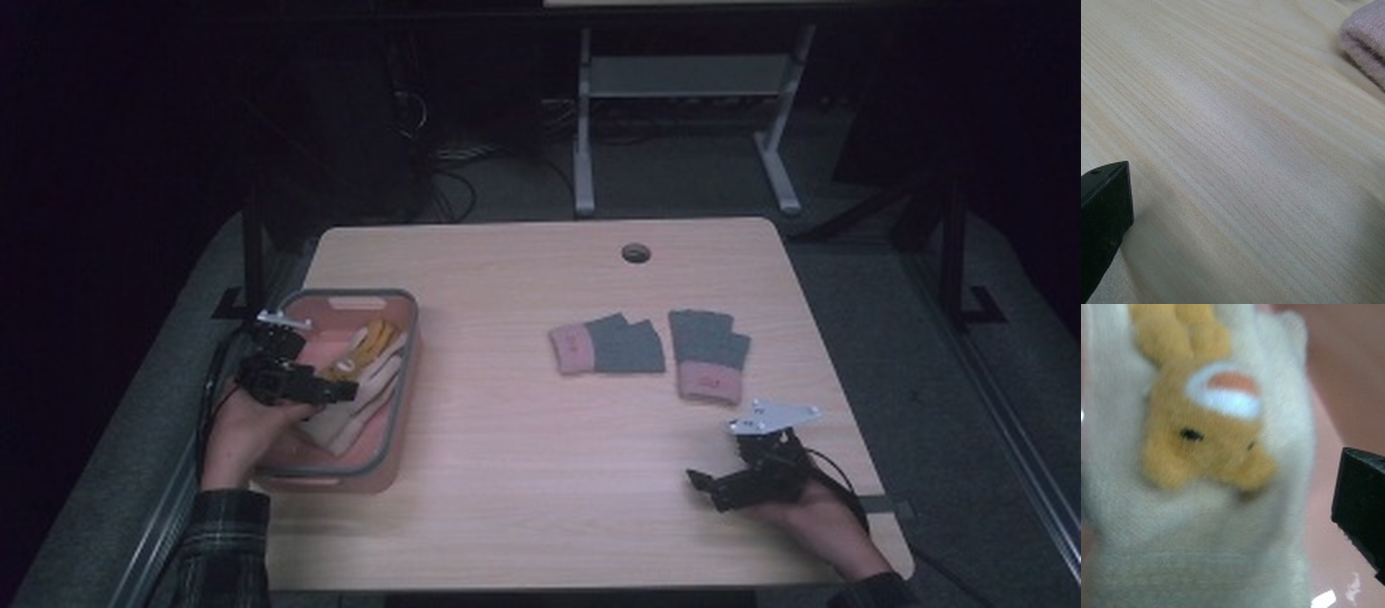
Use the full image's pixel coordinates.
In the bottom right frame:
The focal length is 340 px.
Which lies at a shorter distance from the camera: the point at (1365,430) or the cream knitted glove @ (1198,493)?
That's the cream knitted glove @ (1198,493).

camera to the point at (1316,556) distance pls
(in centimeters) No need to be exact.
Maybe 17cm.

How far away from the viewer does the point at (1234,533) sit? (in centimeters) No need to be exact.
10cm or so.

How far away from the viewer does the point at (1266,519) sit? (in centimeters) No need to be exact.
The depth is 10cm.

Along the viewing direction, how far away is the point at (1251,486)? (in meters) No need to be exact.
Depth: 0.11m.

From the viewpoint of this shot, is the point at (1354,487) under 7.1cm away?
no

